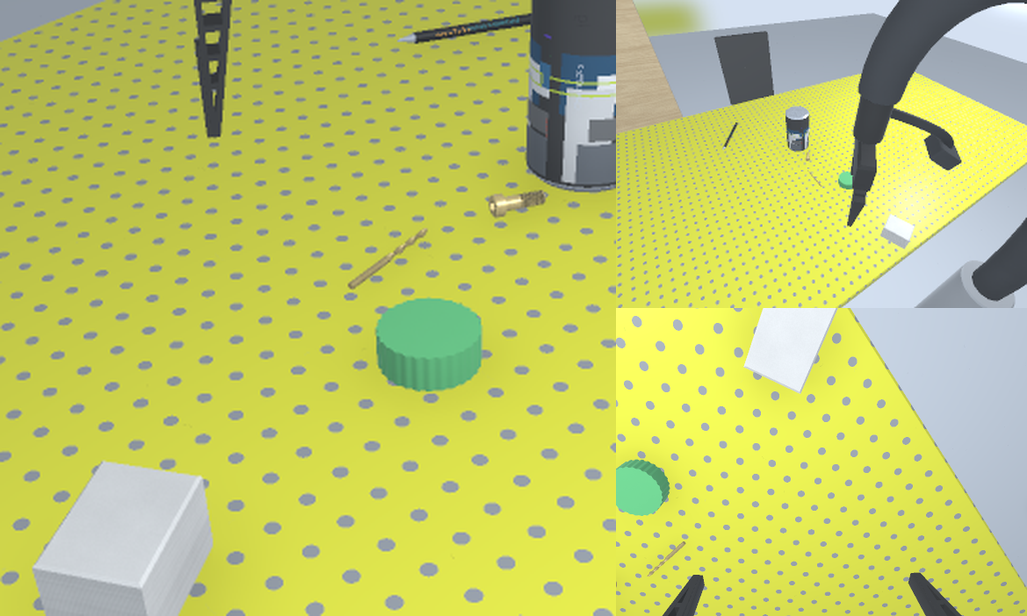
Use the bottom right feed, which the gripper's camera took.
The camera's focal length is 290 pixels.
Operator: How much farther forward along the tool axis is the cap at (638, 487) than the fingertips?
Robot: 10.6 cm
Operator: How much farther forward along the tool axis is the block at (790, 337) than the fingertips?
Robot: 8.3 cm
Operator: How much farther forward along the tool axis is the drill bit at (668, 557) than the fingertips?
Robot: 12.2 cm
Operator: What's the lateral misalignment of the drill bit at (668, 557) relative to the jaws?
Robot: left: 13.4 cm
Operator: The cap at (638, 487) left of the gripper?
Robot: yes
